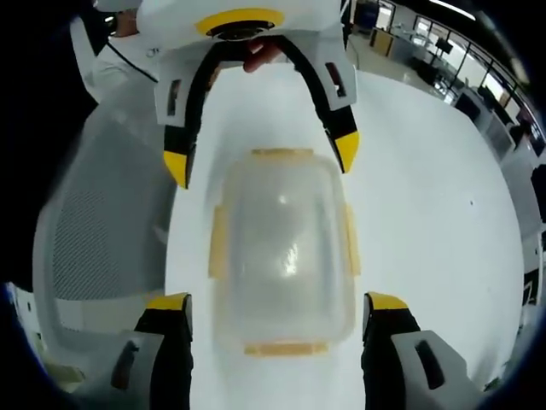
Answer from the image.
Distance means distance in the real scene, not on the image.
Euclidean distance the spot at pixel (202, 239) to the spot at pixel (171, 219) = 2.4 inches
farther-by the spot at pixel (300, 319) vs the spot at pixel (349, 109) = 2.7 inches
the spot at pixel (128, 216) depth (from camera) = 7.5 inches
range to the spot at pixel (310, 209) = 8.9 inches
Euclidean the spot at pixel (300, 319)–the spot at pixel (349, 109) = 8.1 inches
